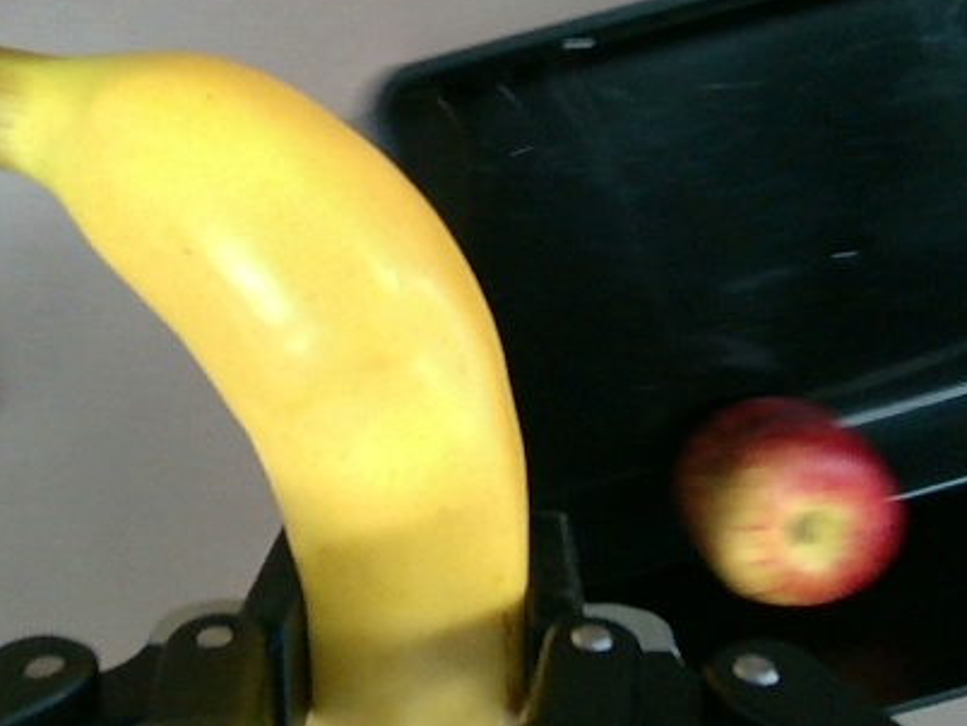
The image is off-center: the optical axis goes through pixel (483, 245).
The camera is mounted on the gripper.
camera frame is x right, y down, z forward. where is the apple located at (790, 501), in millimeters?

[106, 88, 321]

What are the coordinates, in millimeters, of the banana in a camera-centered frame with axes x right, y down, z forward?

[-26, 0, 120]

